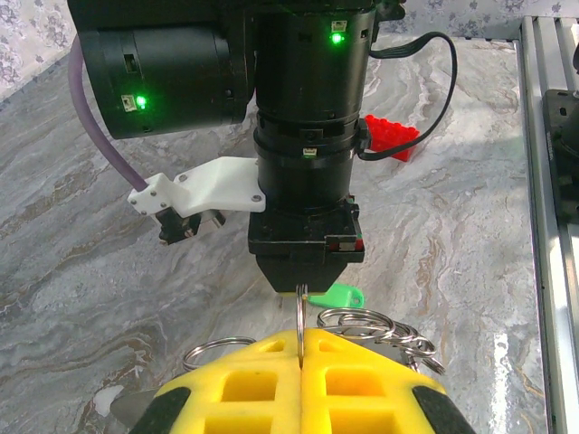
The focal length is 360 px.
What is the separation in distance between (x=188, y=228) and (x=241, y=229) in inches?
4.97

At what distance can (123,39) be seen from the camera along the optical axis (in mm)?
130

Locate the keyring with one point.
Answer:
[299, 312]

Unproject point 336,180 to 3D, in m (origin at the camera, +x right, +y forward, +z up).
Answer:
(0.024, 0.199, 0.021)

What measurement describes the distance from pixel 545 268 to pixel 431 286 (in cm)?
9.6

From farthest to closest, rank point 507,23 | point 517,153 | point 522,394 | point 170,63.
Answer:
point 507,23, point 517,153, point 522,394, point 170,63

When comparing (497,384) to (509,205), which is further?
(509,205)

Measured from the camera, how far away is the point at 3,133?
486mm

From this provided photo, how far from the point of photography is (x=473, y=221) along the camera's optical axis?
32.3 centimetres

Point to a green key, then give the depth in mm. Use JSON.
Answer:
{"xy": [344, 295], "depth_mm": 282}

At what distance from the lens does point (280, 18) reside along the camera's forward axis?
14.5 centimetres

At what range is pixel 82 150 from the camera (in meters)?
0.444

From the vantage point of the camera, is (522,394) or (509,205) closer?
(522,394)

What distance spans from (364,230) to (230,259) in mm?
126

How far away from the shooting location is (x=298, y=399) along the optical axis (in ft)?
0.199

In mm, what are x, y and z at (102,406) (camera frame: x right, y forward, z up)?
(-139, 254, -137)

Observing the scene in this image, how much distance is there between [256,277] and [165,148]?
22.1cm

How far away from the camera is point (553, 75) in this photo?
450 millimetres

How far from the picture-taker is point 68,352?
282 millimetres
